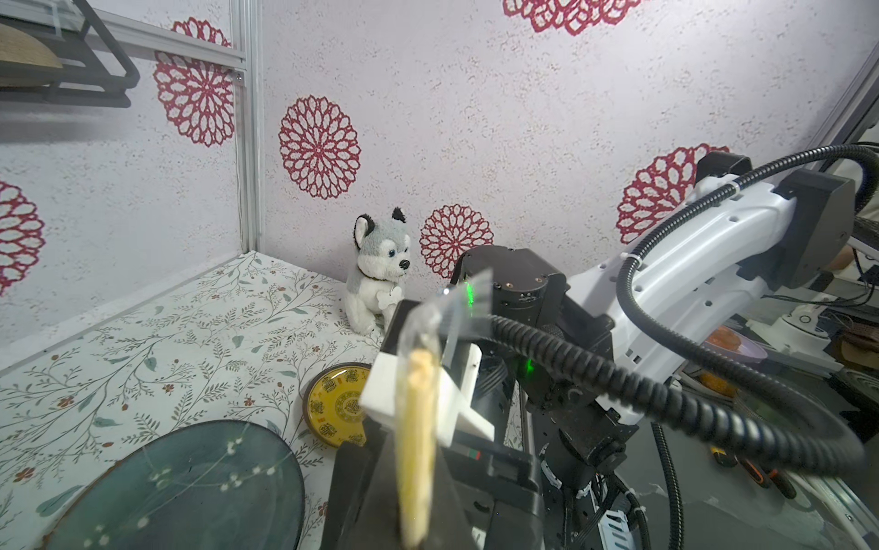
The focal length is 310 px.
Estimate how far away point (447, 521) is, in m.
0.06
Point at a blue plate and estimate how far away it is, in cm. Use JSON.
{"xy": [208, 487], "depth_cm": 33.4}
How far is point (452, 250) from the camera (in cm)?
71.7
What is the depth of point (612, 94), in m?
0.53
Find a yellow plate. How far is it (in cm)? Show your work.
Position in the image: (334, 415)
Edge pixels: (333, 446), (337, 365)
Span in pixels = sqrt((337 - 333)^2 + (446 - 365)^2) = 81 px
Real span ≈ 13.1 cm
Depth = focal length * real span / span in pixels = 310 * 13.1 / 81 = 50.1 cm
